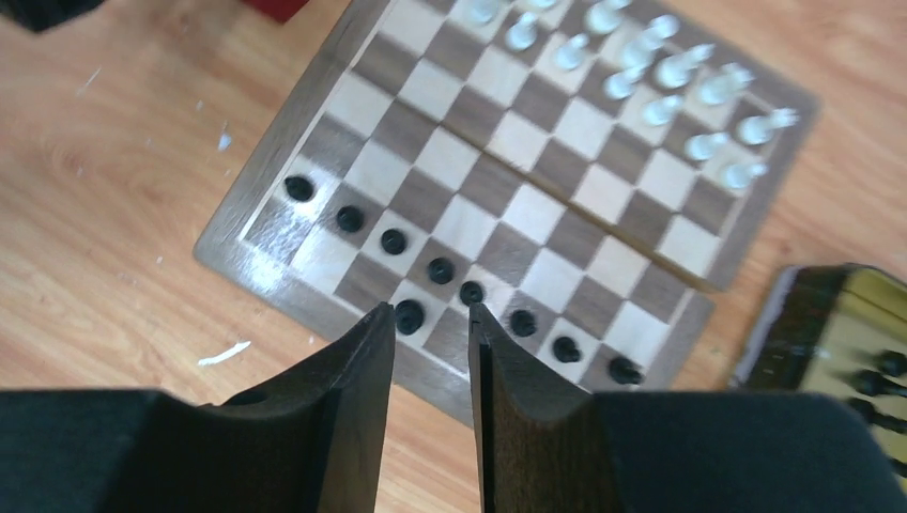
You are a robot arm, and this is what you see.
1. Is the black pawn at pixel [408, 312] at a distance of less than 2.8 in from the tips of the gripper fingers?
no
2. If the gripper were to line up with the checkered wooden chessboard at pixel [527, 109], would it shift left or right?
The checkered wooden chessboard at pixel [527, 109]? right.
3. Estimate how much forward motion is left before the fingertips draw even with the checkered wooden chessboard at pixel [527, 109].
167 mm in the pointing direction.
